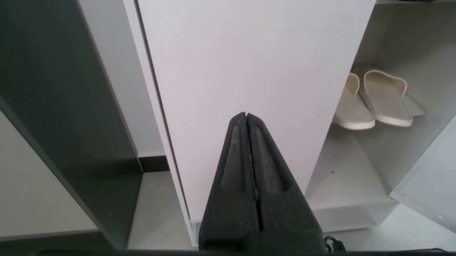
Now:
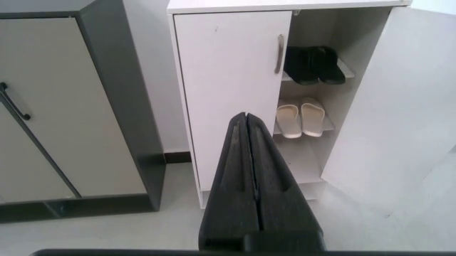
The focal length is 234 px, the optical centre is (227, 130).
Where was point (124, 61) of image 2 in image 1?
out of view
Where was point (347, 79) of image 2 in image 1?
out of view
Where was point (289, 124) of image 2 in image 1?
[348, 106]
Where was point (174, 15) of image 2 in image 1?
out of view
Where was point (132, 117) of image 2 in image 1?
[54, 92]
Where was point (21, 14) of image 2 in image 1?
out of view
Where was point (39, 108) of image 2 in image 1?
out of view
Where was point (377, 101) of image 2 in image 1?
out of view
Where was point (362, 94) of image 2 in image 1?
out of view
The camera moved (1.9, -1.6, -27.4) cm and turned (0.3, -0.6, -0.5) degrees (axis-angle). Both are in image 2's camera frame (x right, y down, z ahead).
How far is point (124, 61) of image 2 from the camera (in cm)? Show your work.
In image 1: out of view, so can't triangulate
Depth by eye ≈ 52.0 cm
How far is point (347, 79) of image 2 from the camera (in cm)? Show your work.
In image 1: out of view, so can't triangulate
Depth by eye ≈ 53.8 cm
